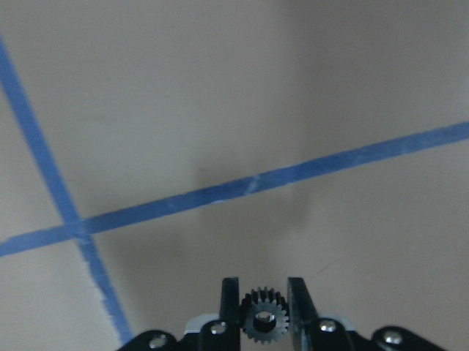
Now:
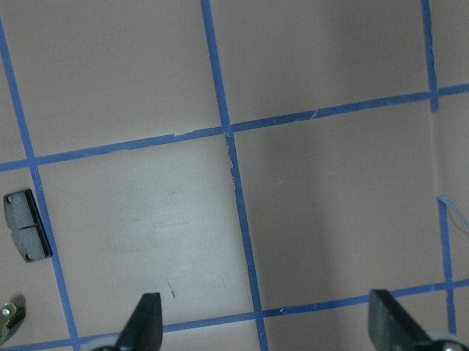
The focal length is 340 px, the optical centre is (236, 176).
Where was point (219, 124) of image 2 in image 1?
[59, 223]
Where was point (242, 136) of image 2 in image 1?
[111, 240]
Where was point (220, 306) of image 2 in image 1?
out of view
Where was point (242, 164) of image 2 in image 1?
[119, 291]
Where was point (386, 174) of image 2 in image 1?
[399, 281]
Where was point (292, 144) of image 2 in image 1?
[212, 246]
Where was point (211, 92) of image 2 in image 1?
[27, 160]
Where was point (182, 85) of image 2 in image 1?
out of view
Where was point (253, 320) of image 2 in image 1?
out of view
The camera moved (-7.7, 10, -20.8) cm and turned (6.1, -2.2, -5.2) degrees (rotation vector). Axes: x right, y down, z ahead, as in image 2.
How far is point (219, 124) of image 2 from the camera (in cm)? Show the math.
Same point in image 1: (59, 223)
Lens distortion: small
Corrected for the turn = (59, 223) rotated by (-6.1, 2.2, 5.2) degrees = (67, 243)
Shift in x = 67 - 219 = -152 px
Pixels from centre = 67 - 236 = -169 px
Depth = (focal length × move right - pixels from centre × move ahead) / shift = (340 × (-7.7) - (-169) × (-20.8)) / (-152) = (-2618 - 3515.2) / (-152) = -6133.2 / (-152) = 40.4 cm
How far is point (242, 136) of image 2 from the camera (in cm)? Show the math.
Same point in image 1: (111, 240)
Lens distortion: small
Corrected for the turn = (111, 240) rotated by (-6.1, 2.2, 5.2) degrees = (116, 266)
Shift in y = 266 - 136 = 130 px
Pixels from centre = 266 - 176 = 90 px
Depth = (focal length × move down - pixels from centre × move ahead) / shift = (340 × 10 - 90 × (-20.8)) / 130 = (3400 - (-1872)) / 130 = 5272 / 130 = 40.6 cm
